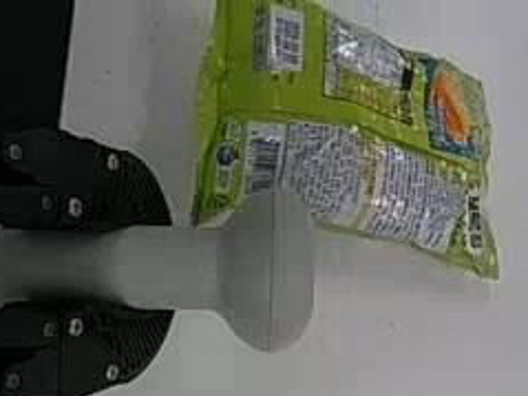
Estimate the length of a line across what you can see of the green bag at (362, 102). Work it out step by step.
Physical size ≈ 12.4 cm
Endpoints: (339, 228), (375, 34)
Apparent size = √((375 - 339)² + (228 - 34)²) = 197 px
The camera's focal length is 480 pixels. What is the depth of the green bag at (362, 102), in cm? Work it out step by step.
Distance from the camera = focal length × physical size / apparent size = 480 × 12.4 / 197 = 30.2 cm
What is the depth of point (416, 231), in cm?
31.0
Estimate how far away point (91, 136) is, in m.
0.27
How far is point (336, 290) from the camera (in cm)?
32.2
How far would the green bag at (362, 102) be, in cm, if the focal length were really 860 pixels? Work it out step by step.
Distance from the camera = focal length × physical size / apparent size = 860 × 12.4 / 197 = 54.1 cm
